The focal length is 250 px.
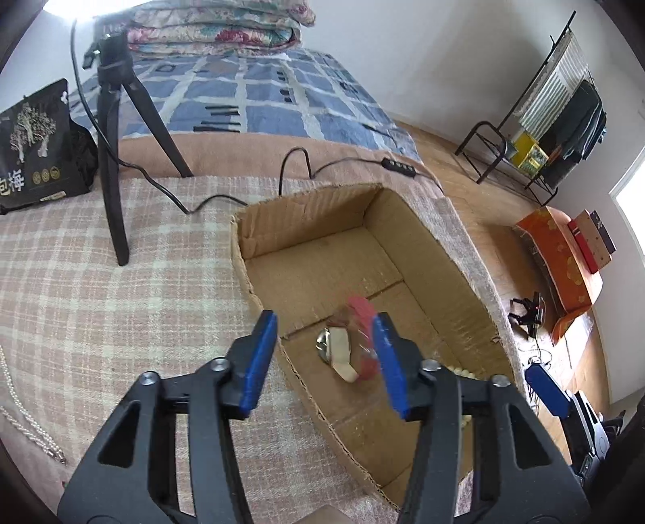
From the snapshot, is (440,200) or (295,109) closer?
(440,200)

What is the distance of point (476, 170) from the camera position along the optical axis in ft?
4.60

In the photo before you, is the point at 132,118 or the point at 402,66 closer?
the point at 132,118

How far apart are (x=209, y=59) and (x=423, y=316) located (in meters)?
0.88

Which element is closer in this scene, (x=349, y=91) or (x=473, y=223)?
(x=349, y=91)

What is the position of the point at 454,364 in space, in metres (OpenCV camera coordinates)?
(0.136, 0.114, 0.214)

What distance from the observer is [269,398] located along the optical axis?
0.527 ft

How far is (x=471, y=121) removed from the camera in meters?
1.52

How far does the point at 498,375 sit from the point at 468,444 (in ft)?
0.68

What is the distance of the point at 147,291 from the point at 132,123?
0.34 meters

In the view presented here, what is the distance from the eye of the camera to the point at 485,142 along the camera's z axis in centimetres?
132.0

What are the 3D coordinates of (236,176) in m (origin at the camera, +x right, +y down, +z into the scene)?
(-0.104, -0.092, 0.272)

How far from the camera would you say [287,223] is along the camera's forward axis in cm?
21.6

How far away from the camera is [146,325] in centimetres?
15.6

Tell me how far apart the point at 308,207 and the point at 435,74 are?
1.67 meters

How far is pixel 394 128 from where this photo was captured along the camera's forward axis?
55.3 centimetres

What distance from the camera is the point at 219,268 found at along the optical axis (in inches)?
8.13
